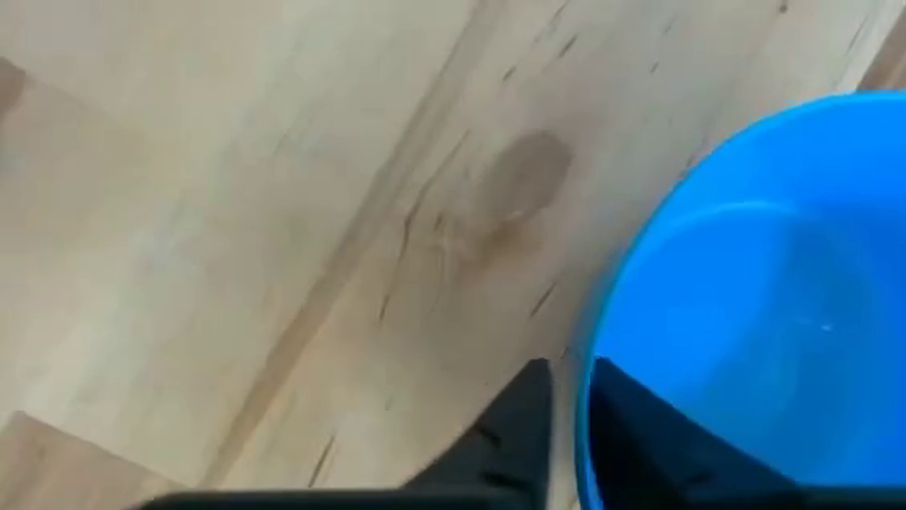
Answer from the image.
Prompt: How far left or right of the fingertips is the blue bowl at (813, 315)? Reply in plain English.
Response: The side offset from the fingertips to the blue bowl at (813, 315) works out to 0.065 m to the right.

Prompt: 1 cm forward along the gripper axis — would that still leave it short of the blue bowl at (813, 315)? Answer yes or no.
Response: Yes.

